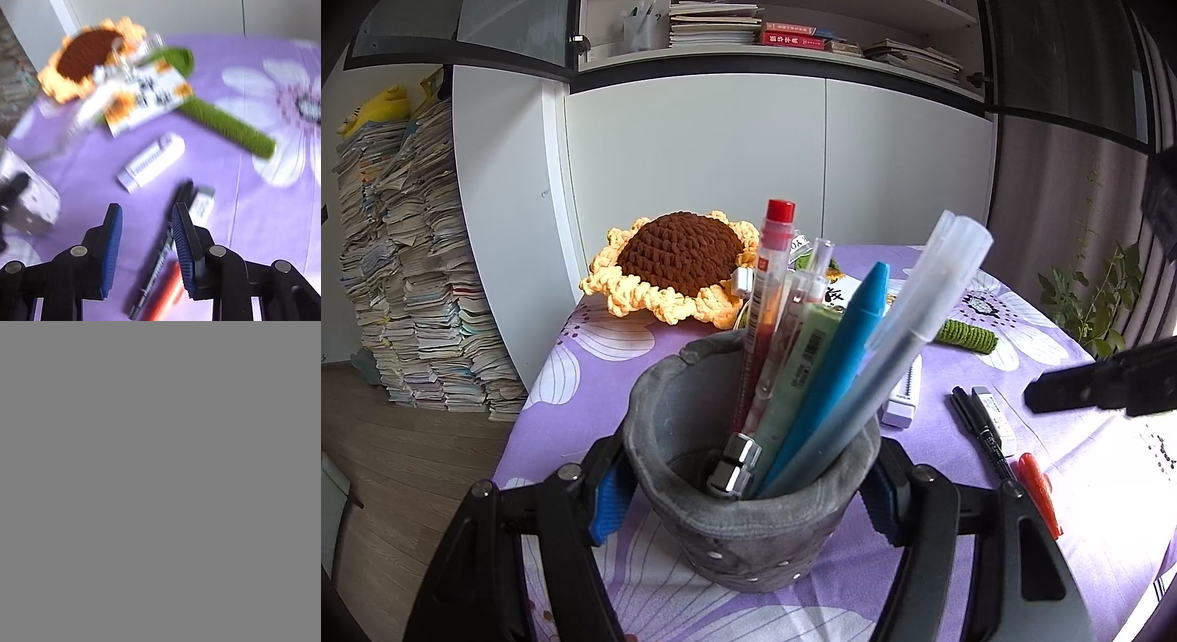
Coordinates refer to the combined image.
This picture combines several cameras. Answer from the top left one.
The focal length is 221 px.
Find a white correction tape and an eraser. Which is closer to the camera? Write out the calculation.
White correction tape: pixel (151, 164), depth ≈ 21.9 cm
Eraser: pixel (201, 204), depth ≈ 18.3 cm
Depths: 18.3 < 21.9
Closer: eraser
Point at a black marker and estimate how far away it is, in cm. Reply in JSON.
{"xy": [165, 244], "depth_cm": 17.5}
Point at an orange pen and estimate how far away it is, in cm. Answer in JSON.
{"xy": [165, 298], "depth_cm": 14.4}
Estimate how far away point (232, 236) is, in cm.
16.7
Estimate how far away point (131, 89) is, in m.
0.28
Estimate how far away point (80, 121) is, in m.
0.25
